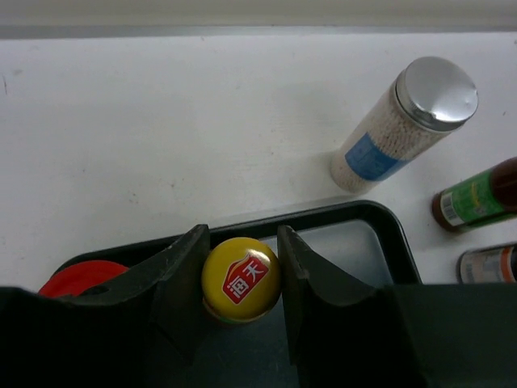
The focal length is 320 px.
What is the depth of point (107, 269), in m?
0.171
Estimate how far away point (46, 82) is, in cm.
35.0
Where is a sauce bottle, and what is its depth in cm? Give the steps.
Location: (483, 200)
Opposite edges: (471, 178), (492, 223)
Size in pixels = sqrt((492 - 471)**2 + (223 - 178)**2) = 50 px
True size ~ 4.8 cm
Depth = focal length * true size / size in pixels = 320 * 4.8 / 50 = 30.7 cm
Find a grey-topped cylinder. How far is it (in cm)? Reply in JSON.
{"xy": [431, 99], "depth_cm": 22.2}
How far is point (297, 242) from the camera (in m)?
0.117
